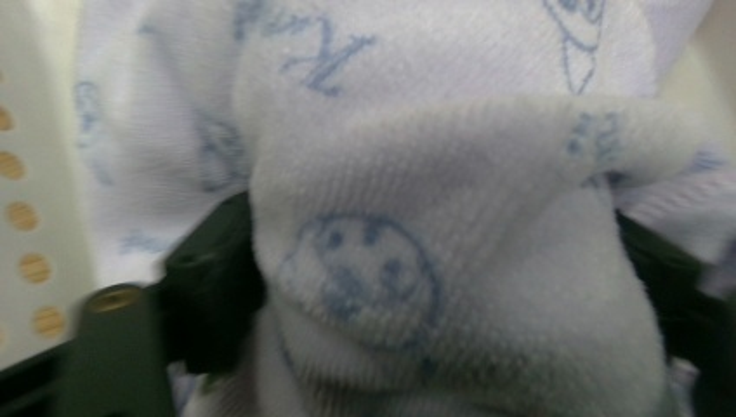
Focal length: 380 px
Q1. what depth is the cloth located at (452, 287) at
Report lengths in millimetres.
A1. 65 mm

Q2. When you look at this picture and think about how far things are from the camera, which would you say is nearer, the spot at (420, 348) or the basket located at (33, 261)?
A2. the spot at (420, 348)

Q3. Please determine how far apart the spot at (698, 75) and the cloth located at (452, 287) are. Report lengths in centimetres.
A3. 8.4 cm

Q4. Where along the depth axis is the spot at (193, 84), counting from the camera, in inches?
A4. 3.5 in

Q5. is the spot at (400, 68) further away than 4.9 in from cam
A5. no

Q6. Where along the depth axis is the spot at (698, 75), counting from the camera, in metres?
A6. 0.090 m

